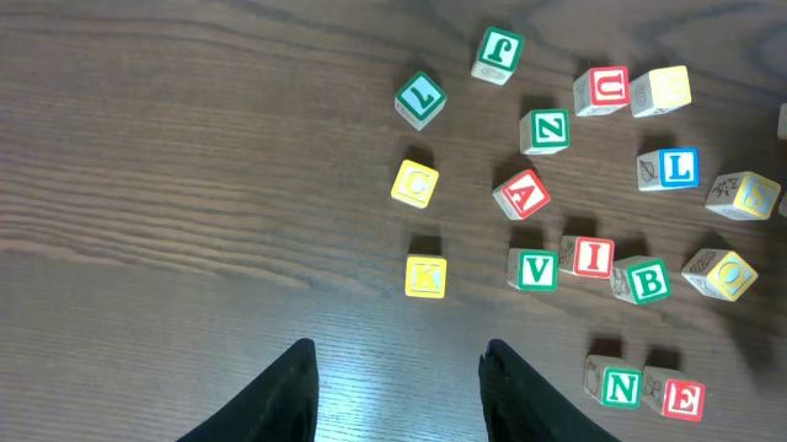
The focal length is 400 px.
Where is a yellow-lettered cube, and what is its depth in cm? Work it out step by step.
Pixel: (416, 178)
Edges: (407, 202), (422, 166)
Size in pixels = sqrt((422 - 407)**2 + (202 - 166)**2) = 39 px
Physical size ~ 3.0 cm
Depth = focal length * physical size / size in pixels = 400 * 3.0 / 39 = 30.8 cm
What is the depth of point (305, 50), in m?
0.340
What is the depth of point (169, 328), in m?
0.336
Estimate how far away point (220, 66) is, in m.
0.340
